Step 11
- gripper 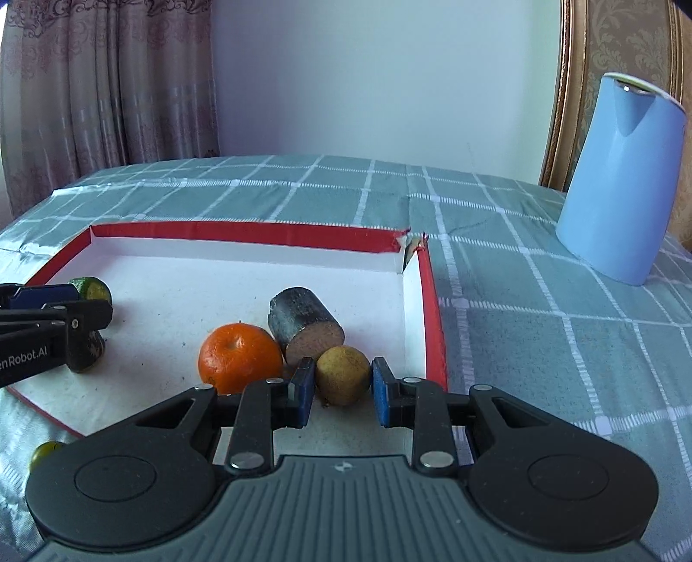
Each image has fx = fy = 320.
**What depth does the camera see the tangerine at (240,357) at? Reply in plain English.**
The estimated depth of the tangerine at (240,357) from the camera is 14.3 cm.

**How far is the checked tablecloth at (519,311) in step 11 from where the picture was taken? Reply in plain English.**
Seen from the camera, the checked tablecloth at (519,311) in step 11 lies at a depth of 22.2 cm.

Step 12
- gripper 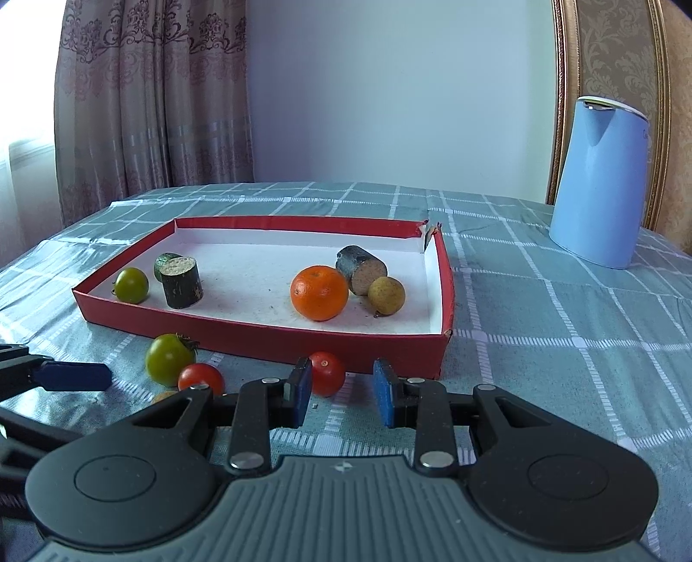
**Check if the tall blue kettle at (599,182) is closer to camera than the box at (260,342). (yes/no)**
no

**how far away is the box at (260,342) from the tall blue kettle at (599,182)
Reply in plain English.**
distance from the tall blue kettle at (599,182) to the box at (260,342) is roughly 44.5 cm

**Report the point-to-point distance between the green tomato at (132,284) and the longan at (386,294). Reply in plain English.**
The green tomato at (132,284) and the longan at (386,294) sit about 22.1 cm from each other.

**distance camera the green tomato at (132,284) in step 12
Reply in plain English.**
The scene depth at the green tomato at (132,284) in step 12 is 24.6 cm.

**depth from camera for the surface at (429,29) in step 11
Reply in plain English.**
The depth of the surface at (429,29) in step 11 is 69.6 cm.

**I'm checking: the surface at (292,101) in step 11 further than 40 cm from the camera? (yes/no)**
yes

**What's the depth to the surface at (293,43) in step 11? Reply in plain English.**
Measured from the camera, the surface at (293,43) in step 11 is 86.4 cm away.

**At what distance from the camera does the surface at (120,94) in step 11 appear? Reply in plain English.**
The camera is separated from the surface at (120,94) in step 11 by 71.1 cm.

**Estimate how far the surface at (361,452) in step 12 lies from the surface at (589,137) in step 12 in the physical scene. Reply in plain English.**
In the real scene, the surface at (589,137) in step 12 and the surface at (361,452) in step 12 are separated by 45.5 cm, point to point.

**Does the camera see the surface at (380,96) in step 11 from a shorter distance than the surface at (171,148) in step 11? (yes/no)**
yes

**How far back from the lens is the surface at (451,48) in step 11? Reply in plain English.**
Along the camera's viewing axis, the surface at (451,48) in step 11 is 70.9 cm out.

